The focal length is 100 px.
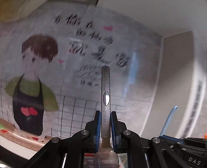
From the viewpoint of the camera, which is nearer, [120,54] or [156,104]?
[120,54]

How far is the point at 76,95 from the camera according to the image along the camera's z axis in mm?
334

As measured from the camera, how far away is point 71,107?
0.334m

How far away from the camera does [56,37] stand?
0.951ft

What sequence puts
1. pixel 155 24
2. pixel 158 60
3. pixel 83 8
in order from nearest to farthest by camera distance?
pixel 83 8, pixel 155 24, pixel 158 60

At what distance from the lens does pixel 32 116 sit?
29.5 cm

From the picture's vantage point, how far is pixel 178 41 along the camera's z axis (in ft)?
0.997

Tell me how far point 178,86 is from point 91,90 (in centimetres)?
34.1

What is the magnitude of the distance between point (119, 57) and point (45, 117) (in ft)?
1.216

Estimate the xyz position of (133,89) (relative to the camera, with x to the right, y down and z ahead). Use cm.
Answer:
(12.5, 2.4, 38.9)

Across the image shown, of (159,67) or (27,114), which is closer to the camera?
(27,114)

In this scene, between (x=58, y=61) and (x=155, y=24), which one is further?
(x=155, y=24)

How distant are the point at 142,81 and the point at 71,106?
0.303 metres

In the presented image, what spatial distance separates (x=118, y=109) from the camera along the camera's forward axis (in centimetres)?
38.3

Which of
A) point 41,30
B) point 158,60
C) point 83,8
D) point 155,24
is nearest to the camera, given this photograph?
point 41,30

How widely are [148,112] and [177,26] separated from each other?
1.431ft

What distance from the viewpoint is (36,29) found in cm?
26.2

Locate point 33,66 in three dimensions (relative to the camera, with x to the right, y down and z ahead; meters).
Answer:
(-0.253, -0.068, 0.281)

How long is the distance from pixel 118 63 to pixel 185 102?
0.989 feet

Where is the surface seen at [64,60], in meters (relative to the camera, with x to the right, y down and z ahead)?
(-0.134, -0.084, 0.310)

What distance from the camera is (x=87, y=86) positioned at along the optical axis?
0.340 metres

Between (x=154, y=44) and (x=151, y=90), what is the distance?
0.230 meters

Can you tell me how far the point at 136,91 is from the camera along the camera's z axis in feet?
1.294
